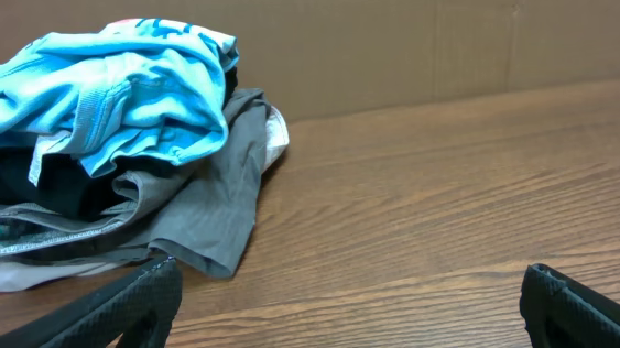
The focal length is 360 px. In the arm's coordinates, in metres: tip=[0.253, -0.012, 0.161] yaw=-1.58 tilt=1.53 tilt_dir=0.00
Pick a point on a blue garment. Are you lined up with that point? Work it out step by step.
Blue garment: at (121, 90)
Going straight down, the gripper lands: below the picture
Gap right in the picture ≈ -0.171 m
Gap up in the picture ≈ 0.181 m
Picture right, in the arm's axes = (cos(yaw), sin(yaw)) = (cos(-1.58), sin(-1.58)) = (-0.009, -1.000)
Picture up, in the arm's axes = (-sin(yaw), cos(yaw)) = (1.000, -0.009)
Move = gap right · picture right + gap up · picture up = -0.171 · (-0.009, -1.000) + 0.181 · (1.000, -0.009) = (0.183, 0.169) m
Target = tip + move = (0.253, -0.012) + (0.183, 0.169) = (0.436, 0.157) m
Length of the move = √(0.183² + 0.169²) = 0.249 m
Lined up (within 0.02 m)? 0.249 ≥ 0.02, so no
